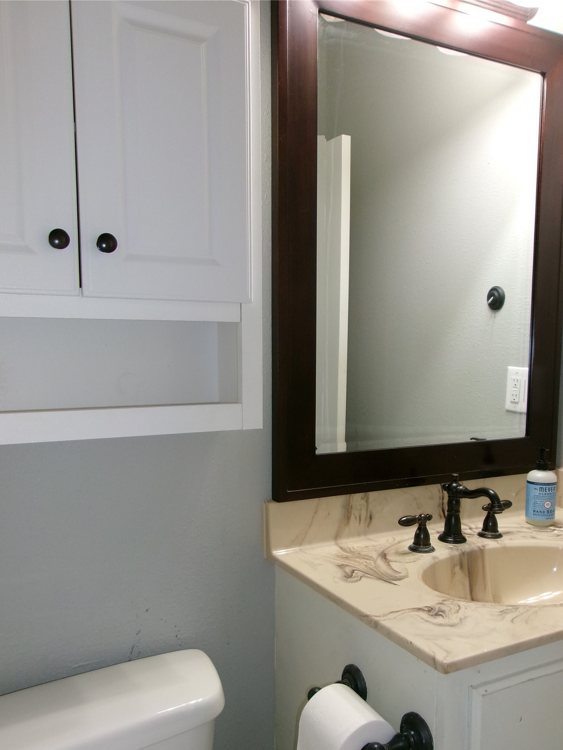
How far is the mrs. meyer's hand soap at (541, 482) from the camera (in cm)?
157.0
